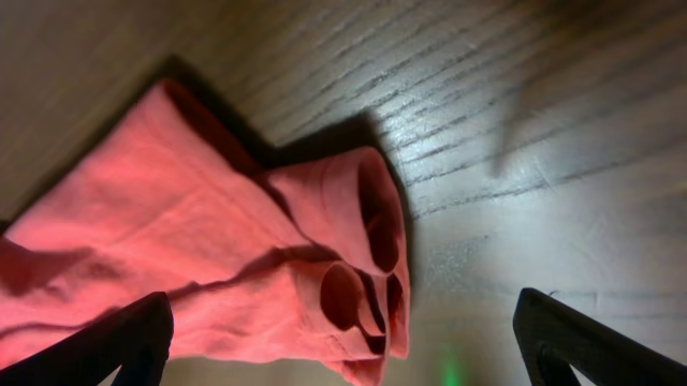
Question: How much left-right adjustment before the fingers are lined up with the cloth located at (268, 247)?
(1) 2.8 centimetres to the right (2) 2.8 centimetres to the left
Answer: 2

Question: How far is the cloth located at (268, 247) in front of your fingers, counting only the direction they point?
(1) 8.9 centimetres (2) 2.0 centimetres (3) 4.2 centimetres
Answer: 3

